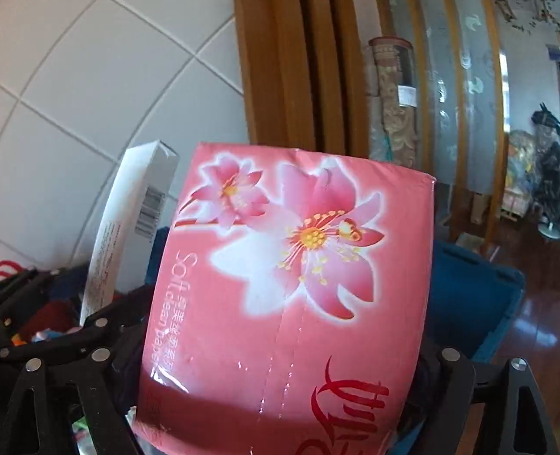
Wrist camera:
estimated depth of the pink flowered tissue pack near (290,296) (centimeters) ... 7.0
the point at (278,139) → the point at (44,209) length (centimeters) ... 79.1
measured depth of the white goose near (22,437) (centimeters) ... Not in this picture.
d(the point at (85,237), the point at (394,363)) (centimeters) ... 89.2
